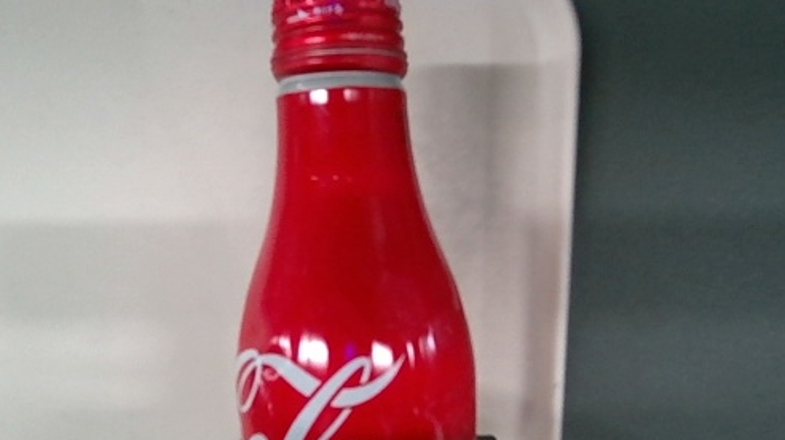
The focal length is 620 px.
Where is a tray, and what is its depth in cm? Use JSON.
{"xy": [74, 109], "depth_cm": 19.4}
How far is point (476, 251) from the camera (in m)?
0.195
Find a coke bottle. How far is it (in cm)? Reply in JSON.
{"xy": [355, 349], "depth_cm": 10.8}
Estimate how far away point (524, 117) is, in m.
0.190
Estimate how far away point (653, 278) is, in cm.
19.6
